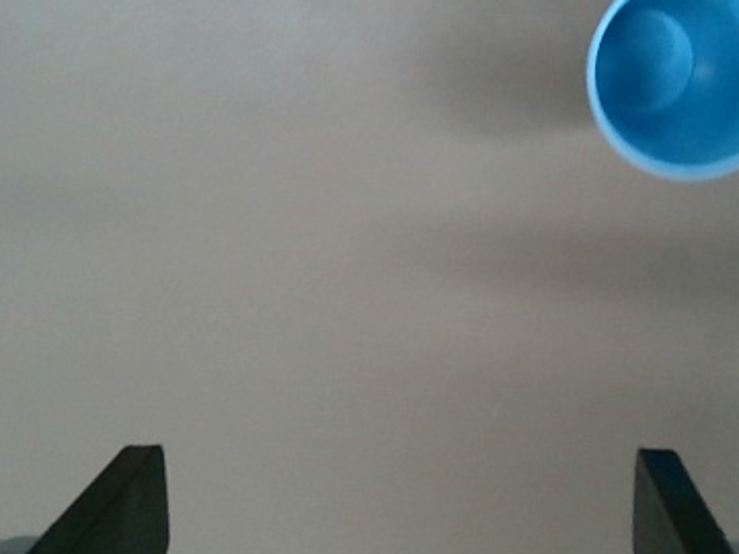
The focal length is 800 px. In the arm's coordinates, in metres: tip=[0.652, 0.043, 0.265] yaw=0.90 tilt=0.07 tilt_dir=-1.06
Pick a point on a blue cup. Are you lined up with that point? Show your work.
Blue cup: pixel (696, 52)
Where the gripper would land: (444, 237)
Error right in the picture ≈ 0.128 m
Error up in the picture ≈ 0.094 m
Picture right, in the arm's axes = (cos(yaw), sin(yaw)) = (cos(0.90), sin(0.90)) = (0.622, 0.783)
Picture up, in the arm's axes = (-sin(yaw), cos(yaw)) = (-0.783, 0.622)
Move = error right * picture right + error up * picture up = 0.128 * (0.622, 0.783) + 0.094 * (-0.783, 0.622) = (0.006, 0.159) m
New position = tip + move = (0.652, 0.043) + (0.006, 0.159) = (0.658, 0.202) m
Distance to move = sqrt(0.006^2 + 0.159^2) = 0.159 m
Lined up (within 0.02 m)? 0.159 >= 0.02, so no
